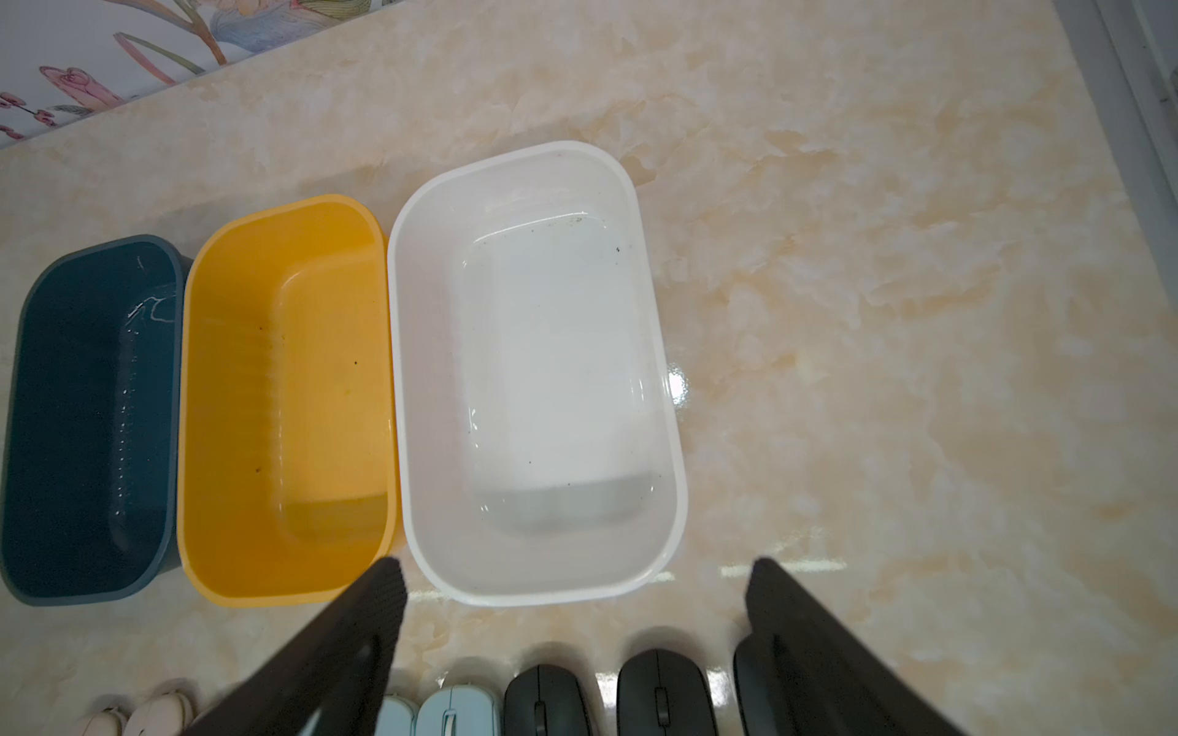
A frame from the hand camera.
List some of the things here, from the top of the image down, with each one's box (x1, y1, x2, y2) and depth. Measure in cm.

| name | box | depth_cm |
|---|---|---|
| white plastic bin | [388, 142, 687, 606] | 29.2 |
| yellow plastic bin | [177, 195, 398, 607] | 33.0 |
| black computer mouse | [733, 636, 795, 736] | 23.1 |
| black computer mouse | [617, 649, 717, 736] | 23.9 |

